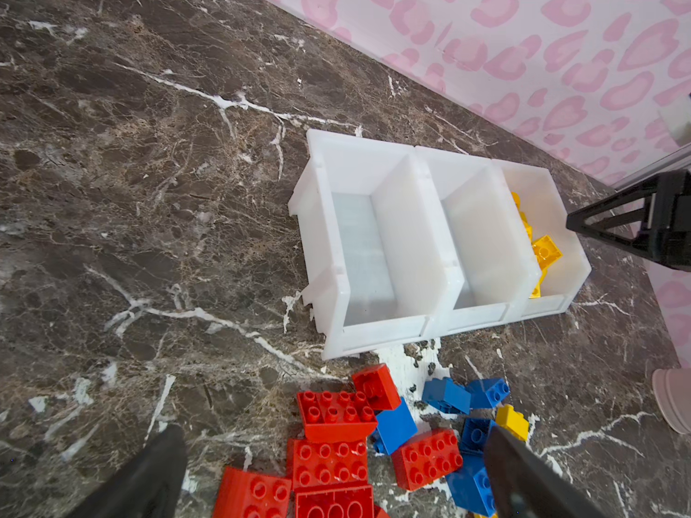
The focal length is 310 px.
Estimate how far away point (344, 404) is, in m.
0.258
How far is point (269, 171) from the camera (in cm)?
33.4
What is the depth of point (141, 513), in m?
0.075
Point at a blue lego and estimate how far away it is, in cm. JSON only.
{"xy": [446, 394], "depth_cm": 29.5}
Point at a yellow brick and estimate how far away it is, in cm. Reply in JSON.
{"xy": [505, 413], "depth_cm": 34.1}
